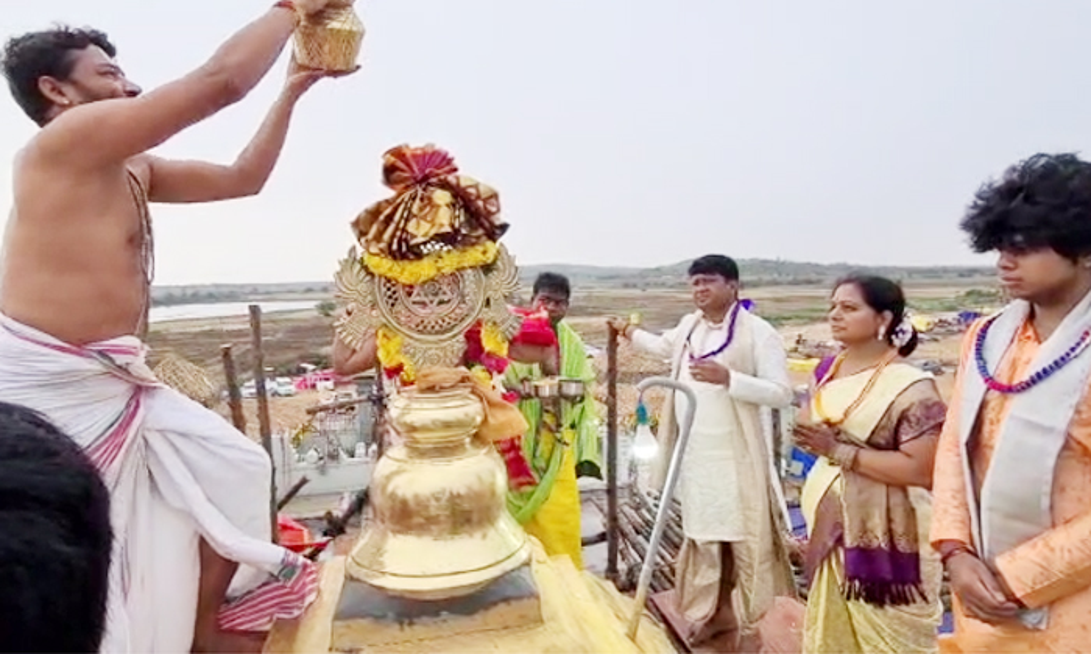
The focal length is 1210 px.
What's the real length of the golden kalasam finial at x=435, y=407, longest dimension?
[A] 1.18 m
[B] 2.16 m

[A]

At what distance from the camera does the gold ceremonial pot at x=438, y=503 appear?
[A] 16.41 m
[B] 5.18 m
[C] 9.22 m
[D] 2.91 m

[D]

Taking depth into account, what's the distance between the marigold garland at x=432, y=263 and the golden kalasam finial at x=435, y=407?
[A] 0.78 m
[B] 0.38 m

[B]

